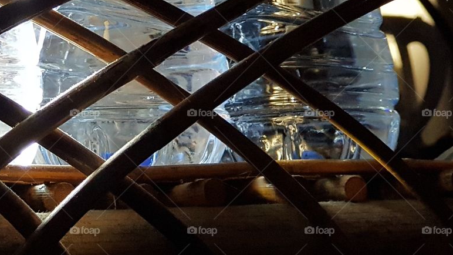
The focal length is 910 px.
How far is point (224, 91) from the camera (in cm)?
39.2
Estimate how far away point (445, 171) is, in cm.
43.4
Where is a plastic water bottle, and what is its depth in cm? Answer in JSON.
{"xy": [131, 36], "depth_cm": 55.6}
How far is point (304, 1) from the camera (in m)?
0.55
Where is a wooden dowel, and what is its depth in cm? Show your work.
Pixel: (262, 191)
Edge pixels: (232, 197), (307, 186)
Size in pixels = sqrt((307 - 232)^2 + (197 - 186)^2) = 76 px
Physical size: about 3.5 cm
Depth = focal length * physical size / size in pixels = 910 * 3.5 / 76 = 41.9 cm
